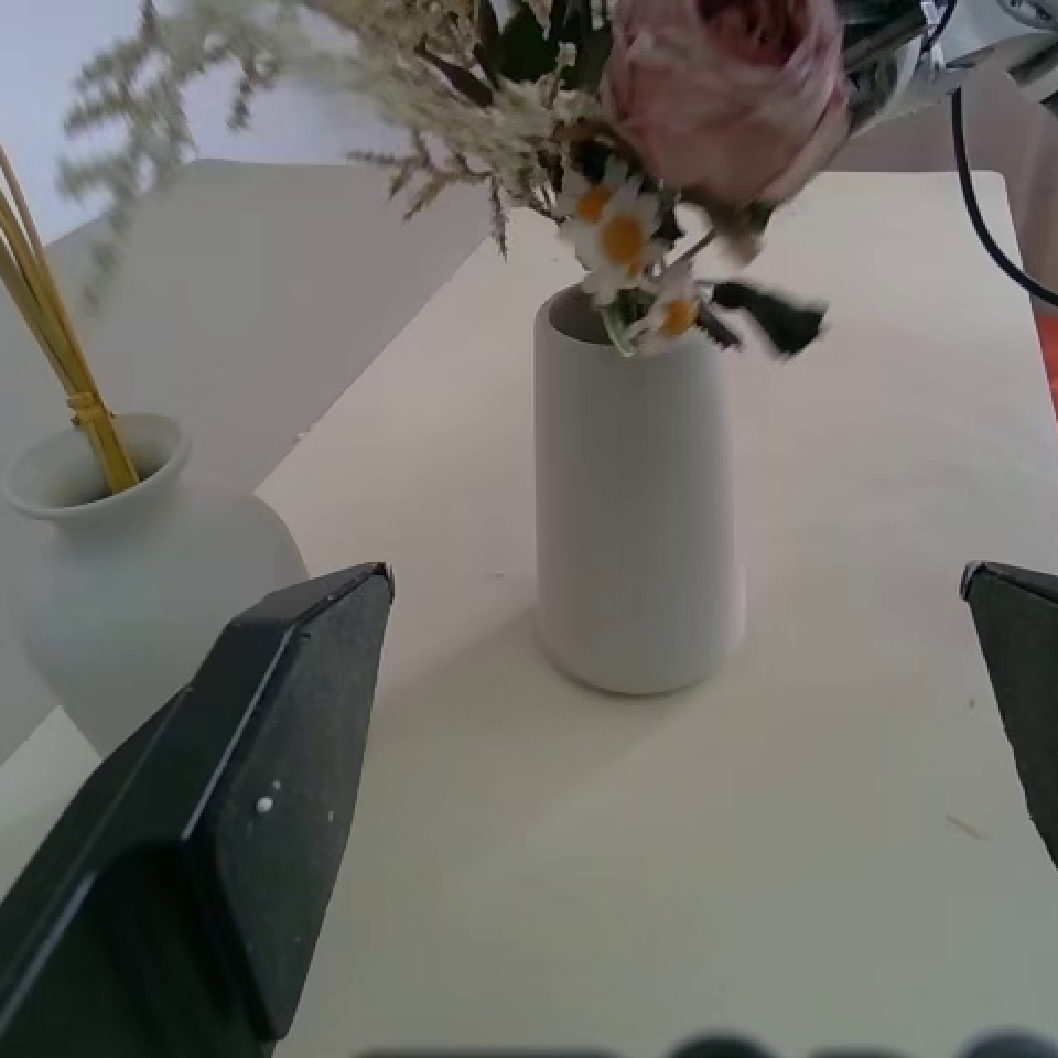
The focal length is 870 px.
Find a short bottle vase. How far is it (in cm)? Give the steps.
Location: (131, 583)
Edge pixels: (25, 641), (199, 485)
Size in the image = √((199 − 25)² + (641 − 485)²) = 234 px
Real size ≈ 6.3 cm
Depth = focal length × real size ÷ size in the image = 870 × 6.3 ÷ 234 = 23.4 cm
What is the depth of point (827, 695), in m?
0.318
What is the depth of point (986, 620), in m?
0.098
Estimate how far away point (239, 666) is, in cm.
7.1
